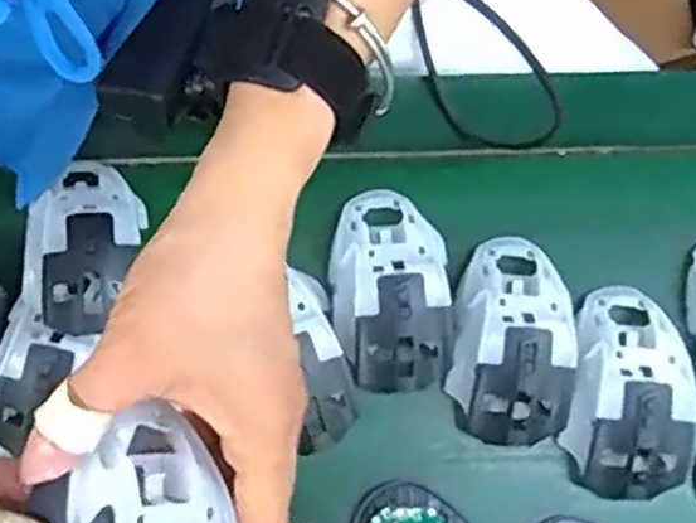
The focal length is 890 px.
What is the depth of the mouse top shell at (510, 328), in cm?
50.1
